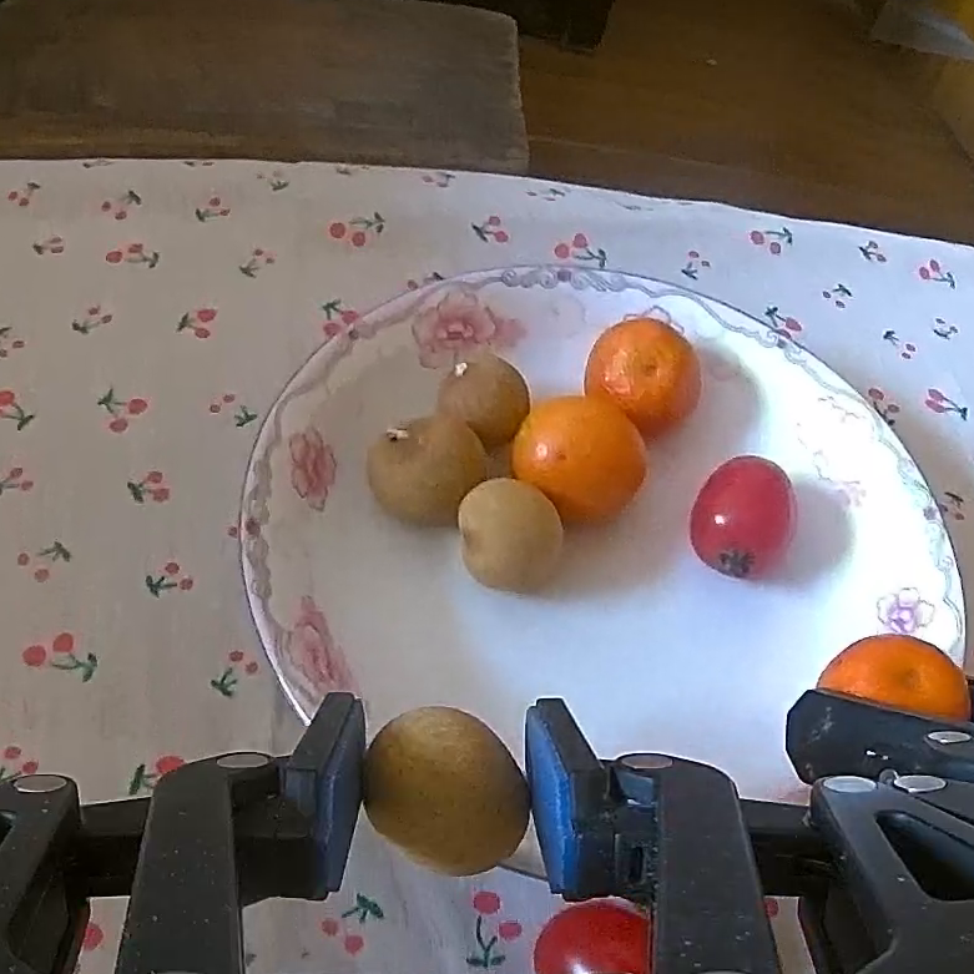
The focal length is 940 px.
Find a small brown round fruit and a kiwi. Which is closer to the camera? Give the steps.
Small brown round fruit: pixel (508, 525), depth ~ 22.5 cm
Kiwi: pixel (439, 780), depth ~ 13.7 cm
Compare the depths: 13.7 < 22.5
Closer: kiwi
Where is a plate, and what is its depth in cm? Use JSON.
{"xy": [675, 655], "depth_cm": 23.4}
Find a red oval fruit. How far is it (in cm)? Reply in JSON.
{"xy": [743, 514], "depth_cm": 23.5}
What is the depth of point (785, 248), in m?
0.346
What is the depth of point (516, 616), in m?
0.236
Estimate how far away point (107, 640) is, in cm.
22.2
